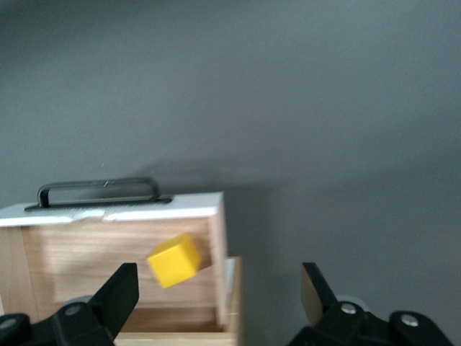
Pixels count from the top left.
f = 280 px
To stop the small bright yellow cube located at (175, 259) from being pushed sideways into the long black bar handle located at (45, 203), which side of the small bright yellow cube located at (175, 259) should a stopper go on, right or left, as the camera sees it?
left
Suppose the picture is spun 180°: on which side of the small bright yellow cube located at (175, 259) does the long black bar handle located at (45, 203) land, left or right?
right
